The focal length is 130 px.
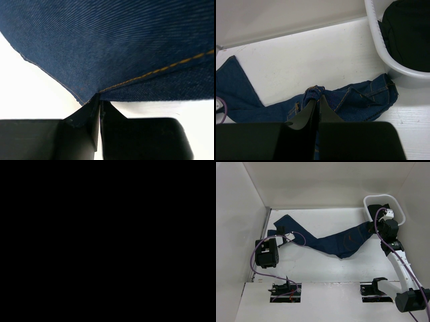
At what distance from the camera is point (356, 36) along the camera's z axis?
0.490 m

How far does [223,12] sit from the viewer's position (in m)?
0.565

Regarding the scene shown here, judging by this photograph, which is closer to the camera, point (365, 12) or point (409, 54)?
point (409, 54)

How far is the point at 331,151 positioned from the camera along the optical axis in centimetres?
2.9

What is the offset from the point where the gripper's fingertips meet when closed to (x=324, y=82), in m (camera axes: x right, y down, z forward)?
(0.009, -0.014, 0.312)

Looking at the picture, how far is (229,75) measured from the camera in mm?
646

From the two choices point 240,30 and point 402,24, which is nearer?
point 402,24

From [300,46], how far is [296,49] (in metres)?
0.024

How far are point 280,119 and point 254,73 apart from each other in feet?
0.953

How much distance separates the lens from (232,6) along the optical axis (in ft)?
1.747

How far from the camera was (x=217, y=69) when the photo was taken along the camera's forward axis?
28.25 inches

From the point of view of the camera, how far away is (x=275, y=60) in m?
0.585

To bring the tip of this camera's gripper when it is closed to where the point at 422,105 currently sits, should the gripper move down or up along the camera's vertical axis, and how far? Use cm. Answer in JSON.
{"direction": "down", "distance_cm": 4.4}

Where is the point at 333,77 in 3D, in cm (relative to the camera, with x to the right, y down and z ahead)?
(3.6, -1.4, 45.8)

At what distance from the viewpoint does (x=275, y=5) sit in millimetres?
517

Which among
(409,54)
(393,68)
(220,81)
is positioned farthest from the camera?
(220,81)

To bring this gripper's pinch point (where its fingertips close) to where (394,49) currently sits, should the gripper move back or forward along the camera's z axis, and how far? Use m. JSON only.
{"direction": "forward", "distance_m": 0.176}

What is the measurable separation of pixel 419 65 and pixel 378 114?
14.6cm

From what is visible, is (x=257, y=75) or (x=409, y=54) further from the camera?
(x=257, y=75)

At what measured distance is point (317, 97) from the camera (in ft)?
0.434

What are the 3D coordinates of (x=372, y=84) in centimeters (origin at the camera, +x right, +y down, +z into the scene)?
(13.9, 0.8, 36.9)

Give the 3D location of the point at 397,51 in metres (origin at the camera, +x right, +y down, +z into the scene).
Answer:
(0.183, -0.074, 0.322)

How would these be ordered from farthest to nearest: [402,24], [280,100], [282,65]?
[282,65], [280,100], [402,24]

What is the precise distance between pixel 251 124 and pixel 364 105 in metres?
0.301

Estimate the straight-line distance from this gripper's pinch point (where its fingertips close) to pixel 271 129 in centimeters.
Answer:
11.7

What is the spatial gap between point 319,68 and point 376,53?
203 millimetres

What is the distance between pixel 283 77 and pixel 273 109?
137 millimetres
